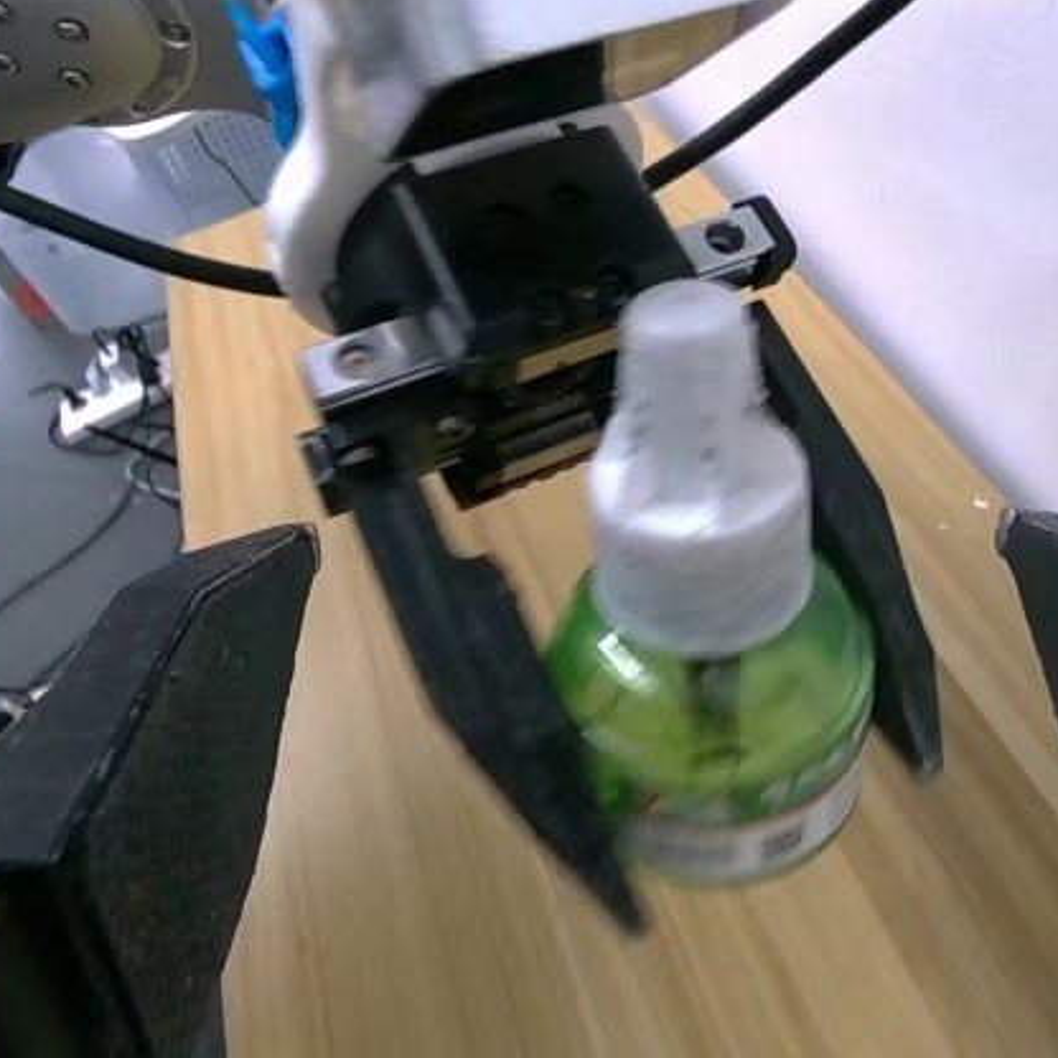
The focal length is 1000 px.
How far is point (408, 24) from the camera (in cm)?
8.8
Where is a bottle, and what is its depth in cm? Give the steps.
Location: (710, 652)
Opposite edges: (615, 407), (794, 864)
Size in pixels = √((794 - 615)² + (864 - 407)²) = 491 px
Physical size ≈ 6.3 cm
Depth = focal length · physical size / size in pixels = 1000 · 6.3 / 491 = 12.8 cm
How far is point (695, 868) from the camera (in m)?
0.126
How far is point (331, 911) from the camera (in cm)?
29.5
